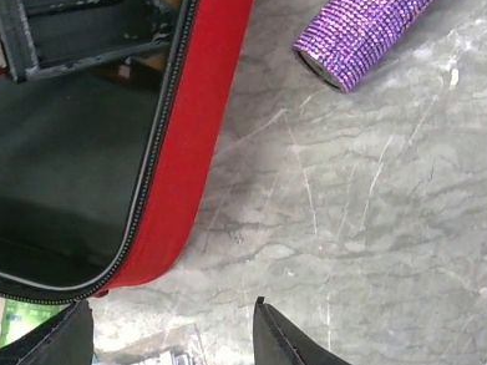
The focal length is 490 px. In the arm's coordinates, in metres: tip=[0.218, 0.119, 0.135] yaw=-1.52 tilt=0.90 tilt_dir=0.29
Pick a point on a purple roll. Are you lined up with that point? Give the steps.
Purple roll: pixel (379, 11)
Going straight down, the gripper lands at: (249, 283)
Offset right in the picture: about 0.065 m
Offset up in the picture: about 0.126 m
Picture right, in the arm's axes = (cos(yaw), sin(yaw)) = (cos(-1.52), sin(-1.52)) = (0.051, -0.999)
Picture up, in the arm's axes = (-sin(yaw), cos(yaw)) = (0.999, 0.051)
Move = offset right * picture right + offset up * picture up = 0.065 * (0.051, -0.999) + 0.126 * (0.999, 0.051) = (0.129, -0.059) m
Goal = tip + move = (0.218, 0.119) + (0.129, -0.059) = (0.347, 0.060) m
Length of the move = sqrt(0.129^2 + (-0.059)^2) = 0.142 m
Lined up (within 0.02 m)? 0.142 >= 0.02, so no
